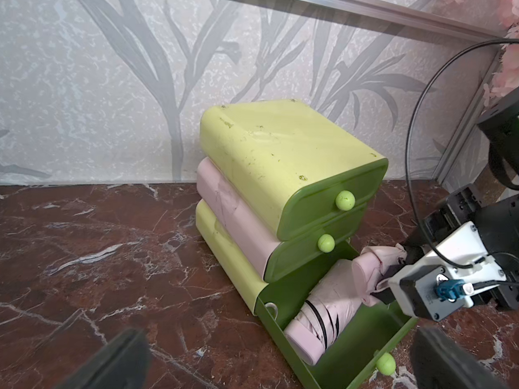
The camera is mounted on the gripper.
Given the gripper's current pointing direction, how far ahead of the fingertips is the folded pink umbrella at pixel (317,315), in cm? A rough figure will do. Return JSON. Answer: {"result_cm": 20}
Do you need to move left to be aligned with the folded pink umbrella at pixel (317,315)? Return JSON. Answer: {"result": false}
